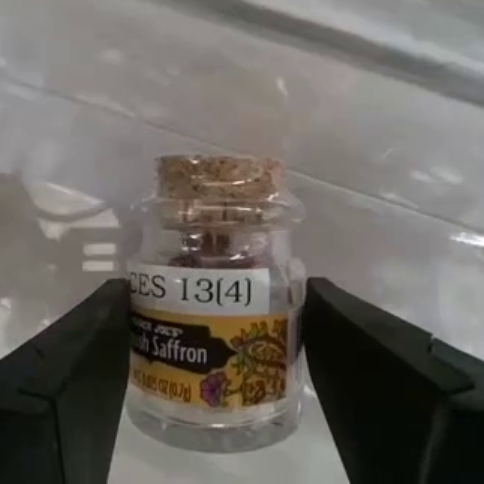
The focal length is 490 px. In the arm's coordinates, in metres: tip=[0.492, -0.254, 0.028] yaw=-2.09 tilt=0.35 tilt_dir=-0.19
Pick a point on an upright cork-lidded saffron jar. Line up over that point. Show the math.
Upright cork-lidded saffron jar: at (210, 325)
Going straight down, the gripper lands at: (221, 298)
Gap right in the picture ~ -0.003 m
Gap up in the picture ~ -0.001 m
Picture right, in the arm's axes = (cos(yaw), sin(yaw)) = (cos(-2.09), sin(-2.09)) = (-0.496, -0.868)
Picture up, in the arm's axes = (-sin(yaw), cos(yaw)) = (0.868, -0.496)
Move = gap right * picture right + gap up * picture up = -0.003 * (-0.496, -0.868) + (-0.001) * (0.868, -0.496) = (0.001, 0.003) m
Target = tip + move = (0.492, -0.254) + (0.001, 0.003) = (0.493, -0.251) m
Length of the move = sqrt(0.001**2 + 0.003**2) = 0.003 m
Lined up before moving (within 0.02 m)? 0.003 < 0.02, so yes
